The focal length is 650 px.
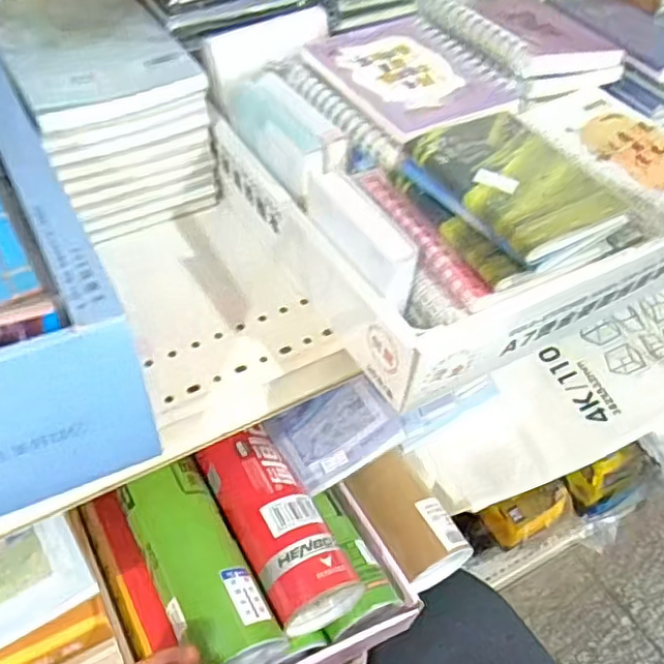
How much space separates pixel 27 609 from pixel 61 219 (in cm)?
26.3

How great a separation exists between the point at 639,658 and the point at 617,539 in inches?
8.03

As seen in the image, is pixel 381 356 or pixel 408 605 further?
pixel 408 605

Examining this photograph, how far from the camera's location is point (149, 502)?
1.482 feet

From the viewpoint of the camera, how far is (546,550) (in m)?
1.023

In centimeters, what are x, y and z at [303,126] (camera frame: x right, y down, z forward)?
(-1.7, -11.5, 40.3)

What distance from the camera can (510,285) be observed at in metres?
0.338

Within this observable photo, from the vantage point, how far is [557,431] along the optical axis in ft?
1.975

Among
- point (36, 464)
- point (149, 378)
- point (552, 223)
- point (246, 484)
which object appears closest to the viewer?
point (36, 464)

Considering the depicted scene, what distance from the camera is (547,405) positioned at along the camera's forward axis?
613 millimetres

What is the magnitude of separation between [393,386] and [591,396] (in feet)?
1.102

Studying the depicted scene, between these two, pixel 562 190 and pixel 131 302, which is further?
pixel 131 302

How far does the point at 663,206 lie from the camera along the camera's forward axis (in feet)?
1.192

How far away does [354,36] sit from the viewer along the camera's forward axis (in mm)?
475

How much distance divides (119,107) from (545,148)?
9.58 inches

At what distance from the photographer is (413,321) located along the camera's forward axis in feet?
1.165

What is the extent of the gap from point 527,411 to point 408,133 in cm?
32.4

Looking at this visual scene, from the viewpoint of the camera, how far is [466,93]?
41.7 centimetres

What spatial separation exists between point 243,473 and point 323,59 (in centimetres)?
27.9

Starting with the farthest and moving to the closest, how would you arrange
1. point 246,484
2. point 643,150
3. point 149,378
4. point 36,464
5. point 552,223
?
point 246,484
point 643,150
point 149,378
point 552,223
point 36,464

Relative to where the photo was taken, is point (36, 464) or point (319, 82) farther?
point (319, 82)

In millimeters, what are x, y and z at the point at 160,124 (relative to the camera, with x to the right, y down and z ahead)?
(-105, -123, 423)

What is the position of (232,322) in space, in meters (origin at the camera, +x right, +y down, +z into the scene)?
(-0.061, -0.004, 0.406)
